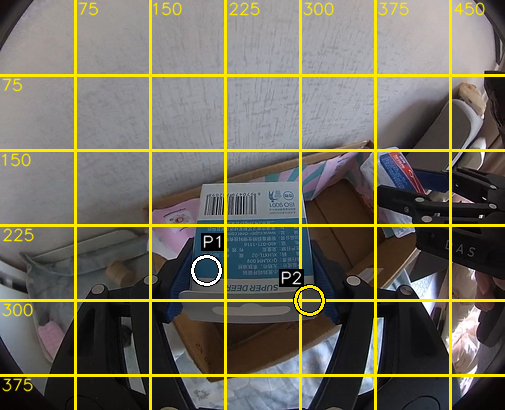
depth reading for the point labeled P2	77 millimeters
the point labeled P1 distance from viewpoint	97 millimeters
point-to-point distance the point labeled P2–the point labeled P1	54 millimeters
